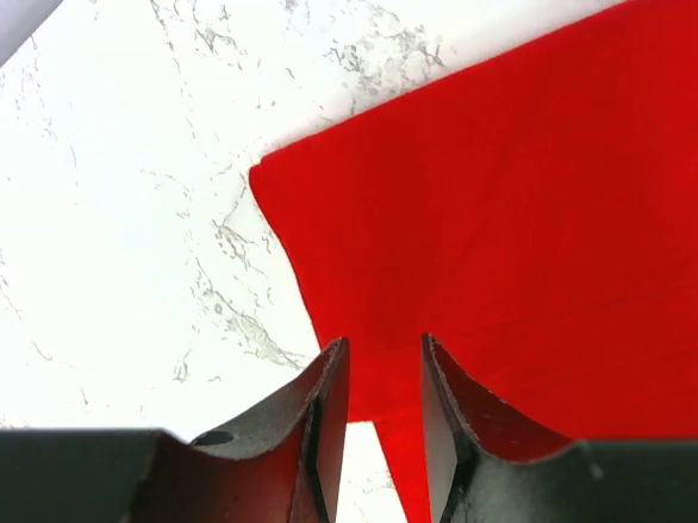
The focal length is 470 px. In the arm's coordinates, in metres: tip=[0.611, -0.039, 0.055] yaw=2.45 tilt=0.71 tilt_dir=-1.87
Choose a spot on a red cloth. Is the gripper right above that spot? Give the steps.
Red cloth: at (549, 209)
Where the gripper would land: (409, 319)
Offset right in the picture ≈ 0.047 m
Offset up in the picture ≈ 0.042 m
Picture right, in the arm's axes = (cos(yaw), sin(yaw)) = (cos(2.45), sin(2.45)) = (-0.770, 0.638)
Picture up, in the arm's axes = (-sin(yaw), cos(yaw)) = (-0.638, -0.770)
Move = offset right * picture right + offset up * picture up = 0.047 * (-0.770, 0.638) + 0.042 * (-0.638, -0.770) = (-0.063, -0.002) m
Goal = tip + move = (0.611, -0.039) + (-0.063, -0.002) = (0.548, -0.041) m
Distance to move = sqrt((-0.063)^2 + (-0.002)^2) = 0.063 m
Lined up (within 0.02 m)? 0.063 >= 0.02, so no
